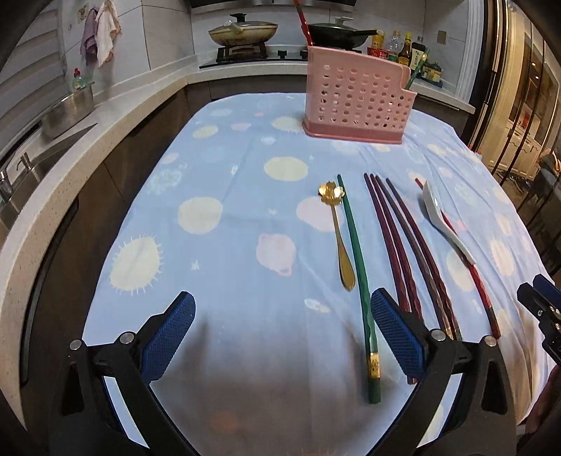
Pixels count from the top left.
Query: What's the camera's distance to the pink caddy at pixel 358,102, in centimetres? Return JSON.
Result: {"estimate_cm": 27.1}
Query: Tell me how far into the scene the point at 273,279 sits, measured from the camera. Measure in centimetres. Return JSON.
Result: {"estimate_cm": 16.9}
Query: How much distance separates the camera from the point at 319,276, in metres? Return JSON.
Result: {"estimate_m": 0.170}
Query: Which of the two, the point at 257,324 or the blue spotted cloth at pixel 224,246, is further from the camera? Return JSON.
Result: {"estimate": "blue spotted cloth at pixel 224,246"}
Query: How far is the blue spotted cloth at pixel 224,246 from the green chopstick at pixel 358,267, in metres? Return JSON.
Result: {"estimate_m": 0.118}
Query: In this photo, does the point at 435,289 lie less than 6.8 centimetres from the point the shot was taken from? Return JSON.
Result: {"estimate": false}
